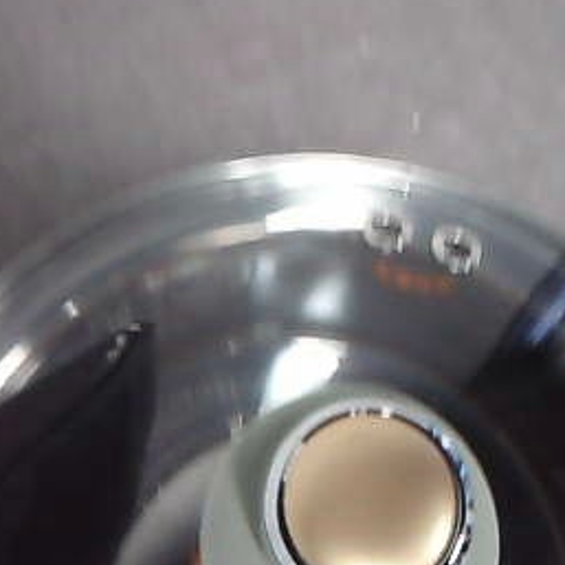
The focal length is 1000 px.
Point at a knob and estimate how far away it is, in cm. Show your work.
Pixel: (372, 506)
Edges: (298, 450), (442, 562)
Size in pixels = sqrt((442 - 298)^2 + (562 - 450)^2) = 182 px
Real size: about 3.8 cm
Depth = focal length * real size / size in pixels = 1000 * 3.8 / 182 = 20.9 cm
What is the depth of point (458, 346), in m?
0.338
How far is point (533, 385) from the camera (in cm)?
33.6
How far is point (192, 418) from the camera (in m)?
0.328
